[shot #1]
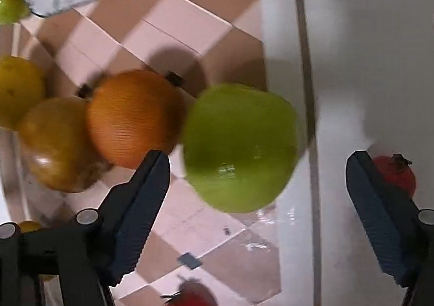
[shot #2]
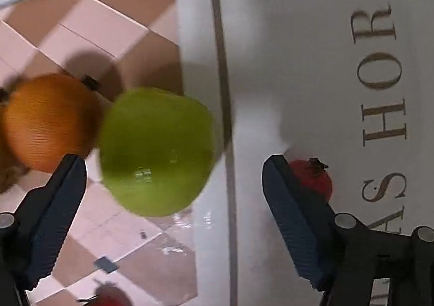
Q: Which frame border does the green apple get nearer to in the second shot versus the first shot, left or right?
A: left
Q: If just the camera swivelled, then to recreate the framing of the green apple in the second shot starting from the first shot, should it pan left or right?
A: right
